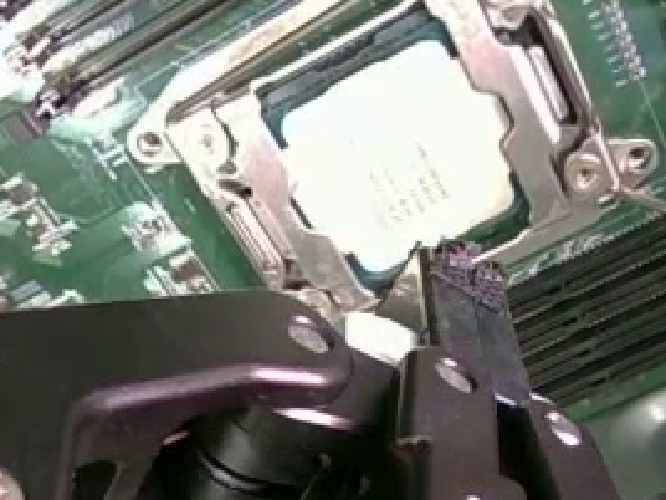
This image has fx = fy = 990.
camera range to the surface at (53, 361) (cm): 9.0
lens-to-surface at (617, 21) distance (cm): 21.1
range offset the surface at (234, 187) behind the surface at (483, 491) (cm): 12.6
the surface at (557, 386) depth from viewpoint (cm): 24.9
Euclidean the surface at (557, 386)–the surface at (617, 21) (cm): 9.1
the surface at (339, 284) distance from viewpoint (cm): 23.1
